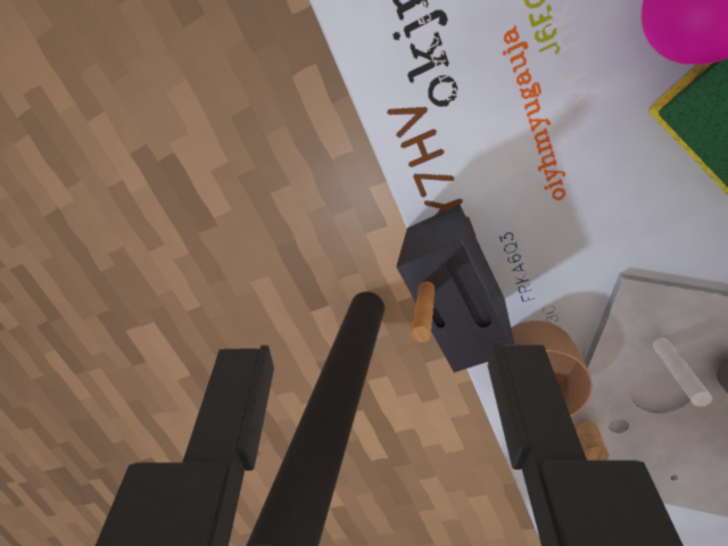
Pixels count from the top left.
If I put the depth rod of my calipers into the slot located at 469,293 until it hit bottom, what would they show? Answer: 4 millimeters
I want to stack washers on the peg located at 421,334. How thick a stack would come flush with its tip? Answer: 57 millimeters
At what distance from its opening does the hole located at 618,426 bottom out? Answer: 3 millimeters
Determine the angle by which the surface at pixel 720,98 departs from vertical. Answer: 90 deg
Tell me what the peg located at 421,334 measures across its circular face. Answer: 10 millimeters
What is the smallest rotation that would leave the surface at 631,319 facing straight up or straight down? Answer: 0 deg
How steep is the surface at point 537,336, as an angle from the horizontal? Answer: 88 deg
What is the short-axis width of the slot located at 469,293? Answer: 11 millimeters
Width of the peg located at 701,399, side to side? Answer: 12 millimeters
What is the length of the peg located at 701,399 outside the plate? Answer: 66 millimeters
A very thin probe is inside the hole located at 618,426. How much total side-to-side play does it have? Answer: 16 millimeters
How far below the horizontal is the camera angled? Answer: 63 deg
